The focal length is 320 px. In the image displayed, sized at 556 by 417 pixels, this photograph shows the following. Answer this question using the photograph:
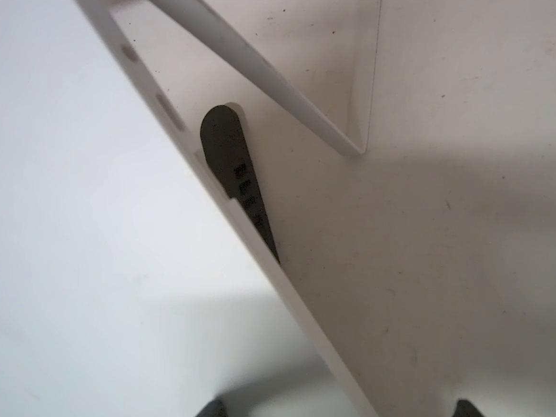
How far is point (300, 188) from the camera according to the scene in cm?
18.7

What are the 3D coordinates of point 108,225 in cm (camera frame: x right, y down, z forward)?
(-3.8, 0.4, 8.2)

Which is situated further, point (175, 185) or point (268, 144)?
point (268, 144)

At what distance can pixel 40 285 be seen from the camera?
9.7cm

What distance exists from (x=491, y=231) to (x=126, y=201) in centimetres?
13.8

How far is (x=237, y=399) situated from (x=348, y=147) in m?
0.118

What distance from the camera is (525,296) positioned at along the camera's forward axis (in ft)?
0.383

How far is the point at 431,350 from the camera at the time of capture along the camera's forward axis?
133mm

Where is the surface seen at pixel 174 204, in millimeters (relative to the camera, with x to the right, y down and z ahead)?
(-21, 0, 74)

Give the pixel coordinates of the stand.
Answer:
(207, 26)

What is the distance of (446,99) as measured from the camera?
5.92 inches

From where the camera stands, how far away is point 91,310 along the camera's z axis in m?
0.094

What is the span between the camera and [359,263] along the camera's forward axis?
0.160m

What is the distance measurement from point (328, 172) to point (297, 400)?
11.9 cm

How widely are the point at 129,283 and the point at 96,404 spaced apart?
5.5cm

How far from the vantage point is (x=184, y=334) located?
8.7 cm

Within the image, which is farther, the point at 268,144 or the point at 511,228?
the point at 268,144
